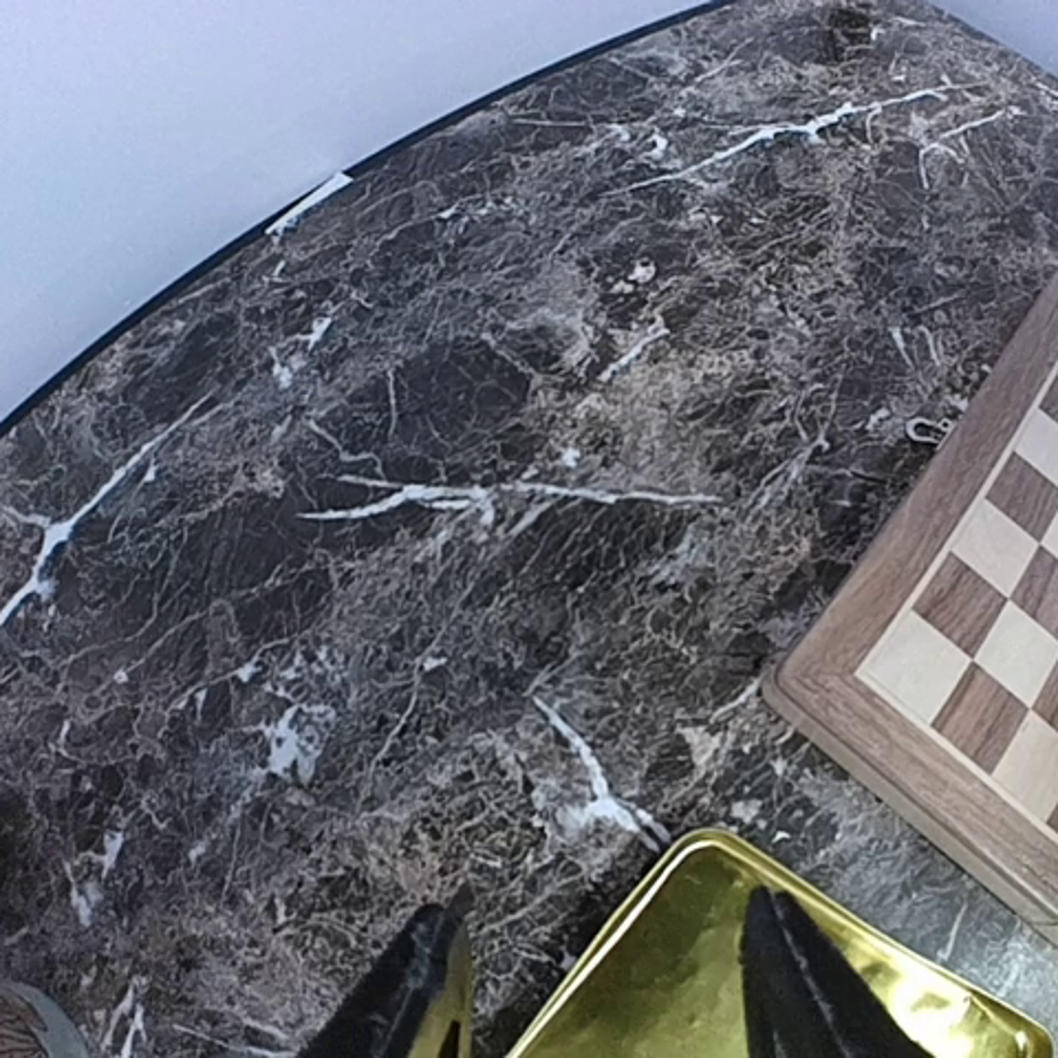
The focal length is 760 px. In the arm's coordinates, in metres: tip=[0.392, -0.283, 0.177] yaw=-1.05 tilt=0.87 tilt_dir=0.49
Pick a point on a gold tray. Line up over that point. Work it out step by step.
Gold tray: pixel (655, 986)
Where the gripper would land: (593, 899)
Gap right in the picture ≈ 0.021 m
Gap up in the picture ≈ -0.032 m
Picture right, in the arm's axes = (cos(yaw), sin(yaw)) = (cos(-1.05), sin(-1.05)) = (0.498, -0.867)
Picture up, in the arm's axes = (-sin(yaw), cos(yaw)) = (0.867, 0.498)
Move = gap right × picture right + gap up × picture up = 0.021 × (0.498, -0.867) + (-0.032) × (0.867, 0.498) = (-0.017, -0.034) m
Target = tip + move = (0.392, -0.283) + (-0.017, -0.034) = (0.375, -0.317) m
Distance to move = √((-0.017)² + (-0.034)²) = 0.038 m
Already lined up (within 0.02 m)? 0.038 ≥ 0.02, so no
